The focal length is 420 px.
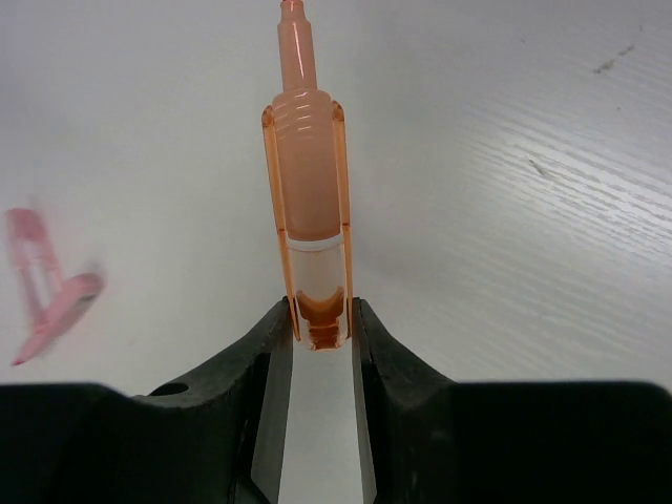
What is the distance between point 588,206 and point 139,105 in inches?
9.49

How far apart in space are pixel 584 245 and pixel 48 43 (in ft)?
1.055

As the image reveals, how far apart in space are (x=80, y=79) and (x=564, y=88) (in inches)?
10.49

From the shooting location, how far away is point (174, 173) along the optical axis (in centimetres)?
23.6

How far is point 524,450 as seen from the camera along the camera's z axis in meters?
0.030

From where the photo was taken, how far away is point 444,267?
19.7cm

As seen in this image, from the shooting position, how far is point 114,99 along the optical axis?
24.3 cm

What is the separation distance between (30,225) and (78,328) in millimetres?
75

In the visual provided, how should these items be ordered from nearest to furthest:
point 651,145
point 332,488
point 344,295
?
point 344,295, point 651,145, point 332,488

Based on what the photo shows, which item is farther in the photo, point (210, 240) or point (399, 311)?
point (210, 240)

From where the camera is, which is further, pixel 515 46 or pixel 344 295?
pixel 515 46

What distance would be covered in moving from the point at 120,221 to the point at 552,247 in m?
0.237

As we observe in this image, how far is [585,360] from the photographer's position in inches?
7.21

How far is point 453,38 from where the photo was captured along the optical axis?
0.187m

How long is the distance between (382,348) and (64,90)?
268 millimetres

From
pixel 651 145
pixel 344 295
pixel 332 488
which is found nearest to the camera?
pixel 344 295

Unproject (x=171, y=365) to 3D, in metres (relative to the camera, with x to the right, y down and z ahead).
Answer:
(-0.100, 0.066, 0.247)

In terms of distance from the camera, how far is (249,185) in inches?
8.77

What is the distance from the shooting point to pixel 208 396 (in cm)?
6.6

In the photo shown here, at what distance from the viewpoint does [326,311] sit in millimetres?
139

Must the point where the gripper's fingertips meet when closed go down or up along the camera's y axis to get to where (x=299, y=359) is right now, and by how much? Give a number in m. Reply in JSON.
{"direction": "down", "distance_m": 0.037}

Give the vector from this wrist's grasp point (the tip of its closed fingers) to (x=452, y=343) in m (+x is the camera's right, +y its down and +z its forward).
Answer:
(0.060, 0.023, 0.050)

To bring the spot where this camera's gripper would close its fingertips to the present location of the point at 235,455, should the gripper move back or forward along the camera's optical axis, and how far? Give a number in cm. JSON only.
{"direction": "back", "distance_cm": 8.4}

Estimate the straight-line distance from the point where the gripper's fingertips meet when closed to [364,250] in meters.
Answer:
0.065

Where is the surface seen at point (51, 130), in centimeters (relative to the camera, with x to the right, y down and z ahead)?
(-18.1, -7.8, 25.9)

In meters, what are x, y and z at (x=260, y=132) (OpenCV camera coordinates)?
(-0.041, -0.064, 0.218)

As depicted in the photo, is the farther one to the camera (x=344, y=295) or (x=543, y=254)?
(x=543, y=254)
